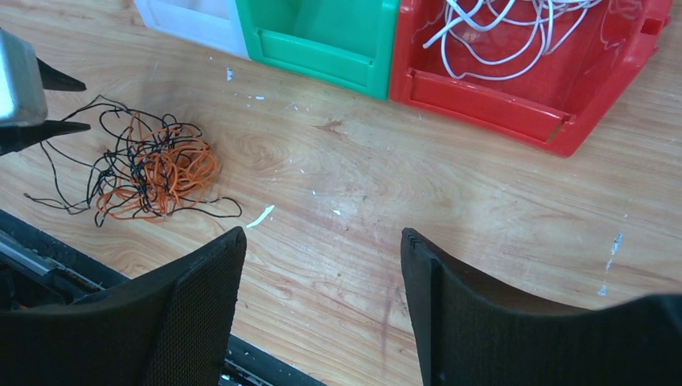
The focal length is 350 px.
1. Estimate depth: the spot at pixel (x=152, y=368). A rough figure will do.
~7 centimeters
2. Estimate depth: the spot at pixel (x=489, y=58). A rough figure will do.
~25 centimeters
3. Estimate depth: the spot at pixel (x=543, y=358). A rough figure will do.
~5 centimeters
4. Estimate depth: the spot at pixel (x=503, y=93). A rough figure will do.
~20 centimeters
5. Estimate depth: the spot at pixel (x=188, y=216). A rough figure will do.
~33 centimeters
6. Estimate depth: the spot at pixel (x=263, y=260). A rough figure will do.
~30 centimeters
